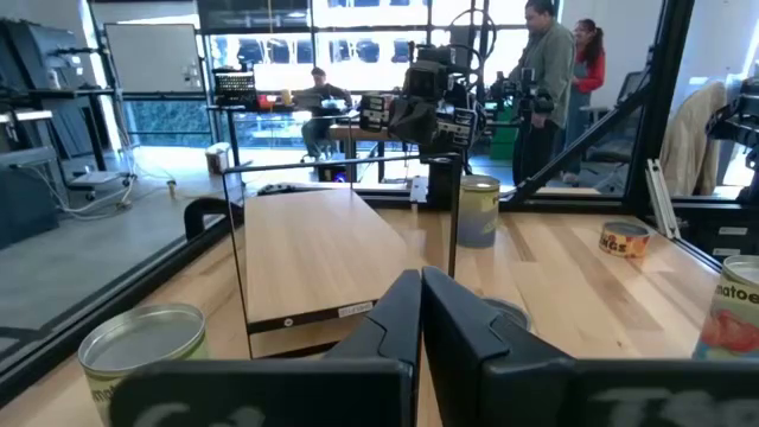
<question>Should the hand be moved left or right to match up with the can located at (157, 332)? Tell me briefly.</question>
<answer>Left, I think.</answer>
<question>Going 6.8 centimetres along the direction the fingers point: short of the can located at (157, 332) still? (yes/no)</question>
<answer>Yes.</answer>
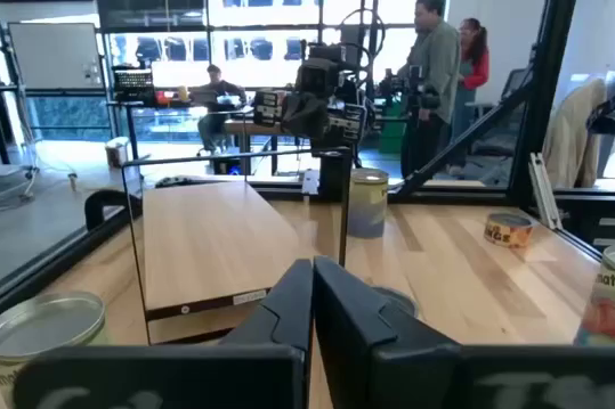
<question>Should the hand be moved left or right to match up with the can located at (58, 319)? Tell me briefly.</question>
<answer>Left, I think.</answer>
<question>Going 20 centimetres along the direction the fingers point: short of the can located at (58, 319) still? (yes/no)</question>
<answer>No.</answer>
